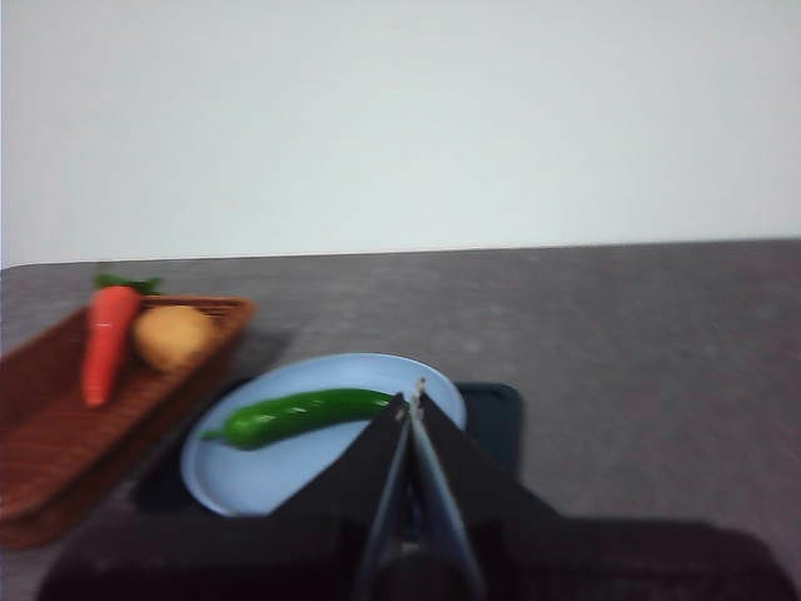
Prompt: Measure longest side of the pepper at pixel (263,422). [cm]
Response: 13.7

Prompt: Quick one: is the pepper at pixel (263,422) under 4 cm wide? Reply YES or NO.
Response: YES

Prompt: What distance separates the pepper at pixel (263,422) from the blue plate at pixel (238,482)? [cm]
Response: 4.5

